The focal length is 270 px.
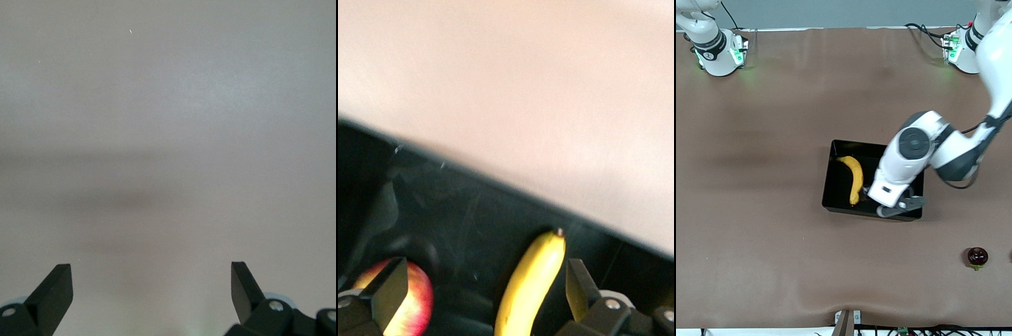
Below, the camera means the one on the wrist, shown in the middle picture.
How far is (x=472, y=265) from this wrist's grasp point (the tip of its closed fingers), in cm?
15.3

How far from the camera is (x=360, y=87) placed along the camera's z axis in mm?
272

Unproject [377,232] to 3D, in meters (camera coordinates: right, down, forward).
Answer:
(-0.139, 0.070, 0.289)

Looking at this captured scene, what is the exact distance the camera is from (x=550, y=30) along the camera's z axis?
28.8cm

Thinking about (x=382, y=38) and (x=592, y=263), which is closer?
(x=382, y=38)

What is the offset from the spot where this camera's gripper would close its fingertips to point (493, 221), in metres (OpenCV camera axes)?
(-0.002, -0.005, 0.140)

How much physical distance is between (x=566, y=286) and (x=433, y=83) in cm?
22.9

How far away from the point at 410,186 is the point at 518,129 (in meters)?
0.13

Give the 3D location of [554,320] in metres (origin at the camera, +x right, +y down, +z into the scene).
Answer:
(0.059, 0.185, 0.325)

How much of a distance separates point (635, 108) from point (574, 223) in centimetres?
14.9

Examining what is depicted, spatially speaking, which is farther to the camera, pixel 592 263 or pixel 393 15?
pixel 592 263

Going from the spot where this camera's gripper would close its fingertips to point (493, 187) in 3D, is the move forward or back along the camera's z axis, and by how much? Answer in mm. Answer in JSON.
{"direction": "forward", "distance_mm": 135}

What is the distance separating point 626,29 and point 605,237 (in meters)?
0.24

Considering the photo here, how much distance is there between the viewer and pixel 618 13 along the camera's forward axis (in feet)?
0.97

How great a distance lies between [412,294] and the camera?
24.2 cm

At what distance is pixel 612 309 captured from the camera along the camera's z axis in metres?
0.10

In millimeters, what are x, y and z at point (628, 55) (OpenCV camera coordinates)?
(135, -125, 301)

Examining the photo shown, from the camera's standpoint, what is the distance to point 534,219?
30.8 cm

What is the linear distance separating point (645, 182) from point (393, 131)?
0.29 metres

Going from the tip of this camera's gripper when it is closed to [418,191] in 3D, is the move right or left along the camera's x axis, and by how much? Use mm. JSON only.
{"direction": "left", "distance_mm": 83}

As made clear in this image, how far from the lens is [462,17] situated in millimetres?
276

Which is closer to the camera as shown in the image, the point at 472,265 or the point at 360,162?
the point at 360,162

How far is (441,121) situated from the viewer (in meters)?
0.28

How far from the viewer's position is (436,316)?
12.12 inches

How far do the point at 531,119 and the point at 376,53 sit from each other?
6.74 inches
